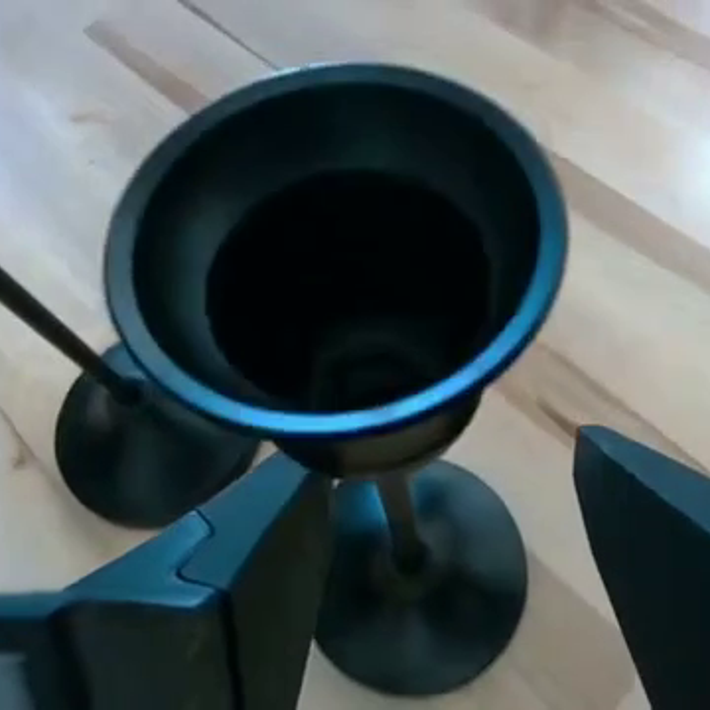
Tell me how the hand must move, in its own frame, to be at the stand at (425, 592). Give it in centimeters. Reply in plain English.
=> In the gripper's frame, the offset from the fingertips to the stand at (425, 592) is 1 cm to the left, 7 cm down and 5 cm forward.
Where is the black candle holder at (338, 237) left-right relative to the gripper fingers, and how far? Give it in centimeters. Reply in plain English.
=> To line the gripper up with the black candle holder at (338, 237), it needs to move 2 cm to the left.
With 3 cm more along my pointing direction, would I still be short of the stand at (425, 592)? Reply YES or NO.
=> YES
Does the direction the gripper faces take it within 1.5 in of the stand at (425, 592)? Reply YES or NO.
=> NO
